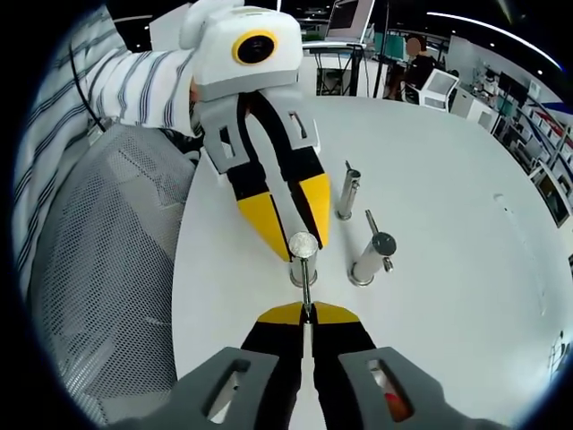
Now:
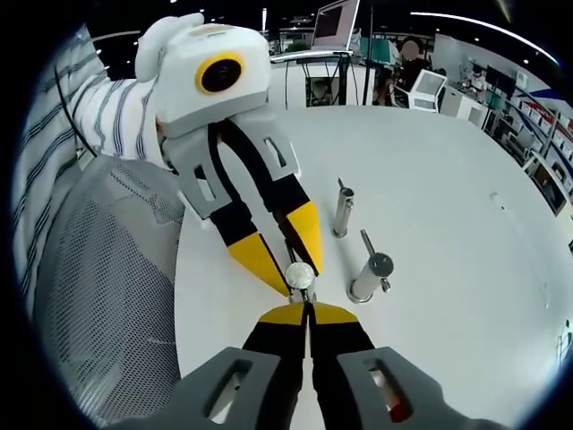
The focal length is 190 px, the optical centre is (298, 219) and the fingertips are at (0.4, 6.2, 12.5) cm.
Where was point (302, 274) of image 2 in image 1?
[305, 244]
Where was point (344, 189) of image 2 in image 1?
[351, 170]
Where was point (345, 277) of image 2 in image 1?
[346, 259]
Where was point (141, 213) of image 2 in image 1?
[145, 191]
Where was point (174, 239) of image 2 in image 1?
[176, 219]
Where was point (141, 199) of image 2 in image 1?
[146, 177]
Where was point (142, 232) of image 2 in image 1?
[145, 209]
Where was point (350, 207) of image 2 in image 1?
[356, 188]
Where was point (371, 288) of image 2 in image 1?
[372, 271]
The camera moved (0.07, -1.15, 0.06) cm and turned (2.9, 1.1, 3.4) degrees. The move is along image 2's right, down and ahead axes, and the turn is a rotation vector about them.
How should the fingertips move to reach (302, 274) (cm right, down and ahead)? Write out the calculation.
Match in image 1: (305, 244)
Lens distortion: too large to triangulate
Estimated depth ~ 11.7 cm
Right of the camera = (x - centre x) * depth / focal length = (302 - 298) * 11.7 / 190 = 0.2 cm
Down from the camera = (y - centre y) * depth / focal length = (274 - 219) * 11.7 / 190 = 3.4 cm
Offset = (right, down, depth) - fingertips = (0.2, 3.4, 11.7) - (0.4, 6.2, 12.5) = (-0.2, -2.8, -0.8) cm
Would closing now pinch that exact spot? no
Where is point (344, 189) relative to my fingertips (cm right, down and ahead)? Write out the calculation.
Match in image 1: (351, 170)
Lens distortion: too large to triangulate
Estimated depth ~ 16.8 cm
Right of the camera = (x - centre x) * depth / focal length = (344 - 298) * 16.8 / 190 = 4.1 cm
Down from the camera = (y - centre y) * depth / focal length = (189 - 219) * 16.8 / 190 = -2.7 cm
Offset = (right, down, depth) - fingertips = (4.1, -2.7, 16.8) - (0.4, 6.2, 12.5) = (3.7, -8.9, 4.3) cm
Would closing now pinch that exact spot? no
